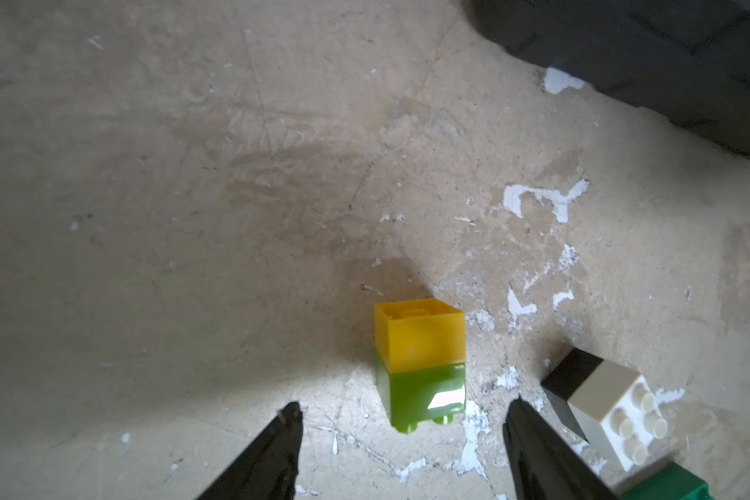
Q: Which direction along each gripper axis, and how far, to get the fingertips on the yellow brick (millimeters)?
A: Right by 3 mm / up by 15 mm / forward by 24 mm.
